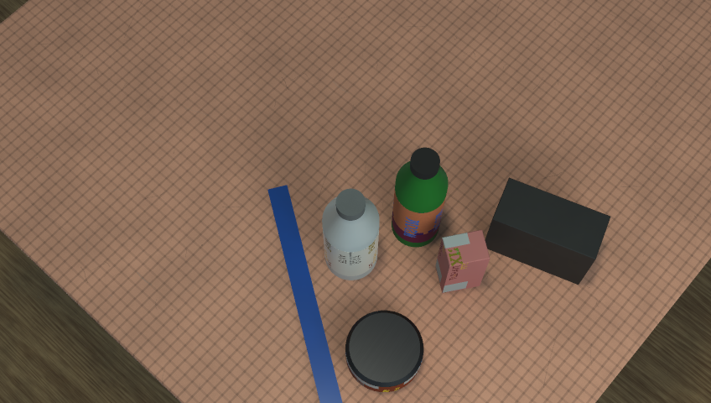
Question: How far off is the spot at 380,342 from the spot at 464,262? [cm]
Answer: 13

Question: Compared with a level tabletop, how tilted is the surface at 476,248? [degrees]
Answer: 0

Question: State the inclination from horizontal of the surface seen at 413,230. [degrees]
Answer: 90

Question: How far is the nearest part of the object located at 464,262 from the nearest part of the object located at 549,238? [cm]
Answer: 2

